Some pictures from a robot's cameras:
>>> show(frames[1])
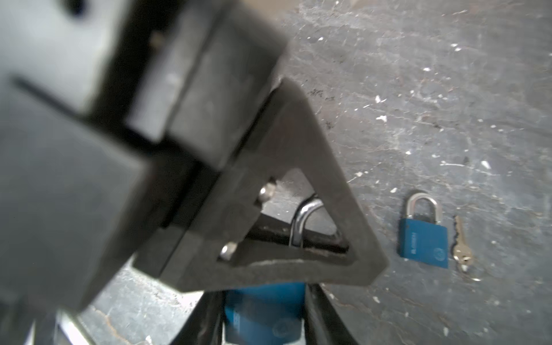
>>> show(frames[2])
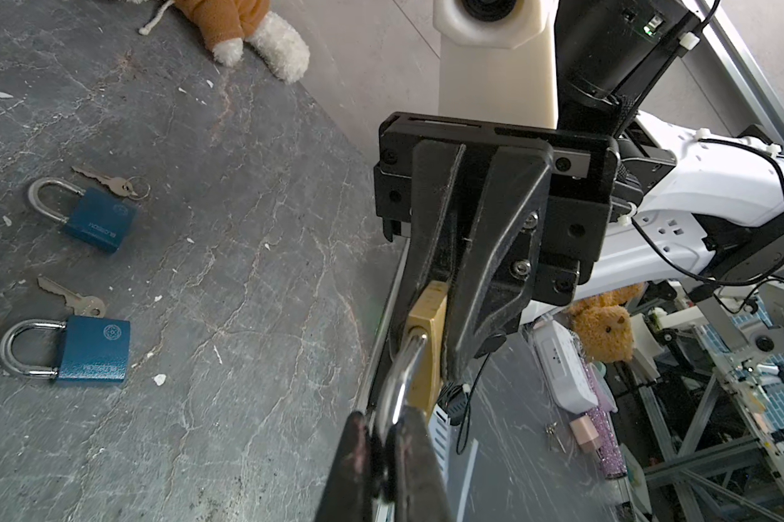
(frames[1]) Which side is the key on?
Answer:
right
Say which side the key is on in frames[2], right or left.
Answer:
left
